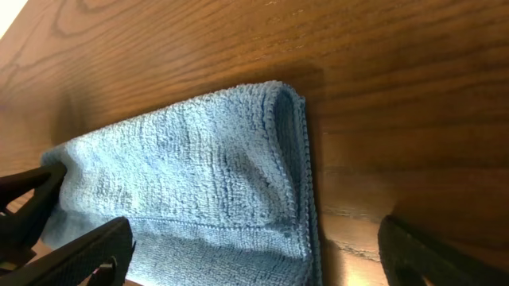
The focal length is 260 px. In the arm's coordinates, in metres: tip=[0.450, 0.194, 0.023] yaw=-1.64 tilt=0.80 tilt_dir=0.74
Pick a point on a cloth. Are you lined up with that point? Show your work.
Cloth: pixel (195, 168)
Spot straight below the gripper: (283, 225)
Gap right in the picture ≈ -0.049 m
Gap up in the picture ≈ 0.025 m
Picture right, in the arm's axes = (cos(yaw), sin(yaw)) = (cos(-1.64), sin(-1.64)) = (-0.069, -0.998)
Picture up, in the arm's axes = (-sin(yaw), cos(yaw)) = (0.998, -0.069)
Move = gap right * picture right + gap up * picture up = -0.049 * (-0.069, -0.998) + 0.025 * (0.998, -0.069) = (0.028, 0.047) m
New position = tip + move = (0.450, 0.194) + (0.028, 0.047) = (0.478, 0.241) m
Length of the move = sqrt(0.028^2 + 0.047^2) = 0.055 m
Lined up (within 0.02 m)? 0.055 >= 0.02, so no
